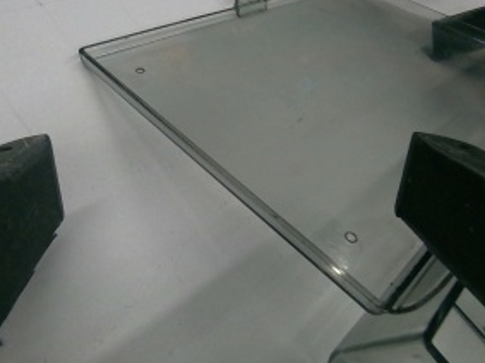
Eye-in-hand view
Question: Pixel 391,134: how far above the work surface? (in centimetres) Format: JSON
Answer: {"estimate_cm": 0.0}

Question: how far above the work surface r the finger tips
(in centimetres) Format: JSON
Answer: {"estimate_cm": 2.1}

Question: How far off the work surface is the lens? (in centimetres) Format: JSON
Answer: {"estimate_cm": 10.5}

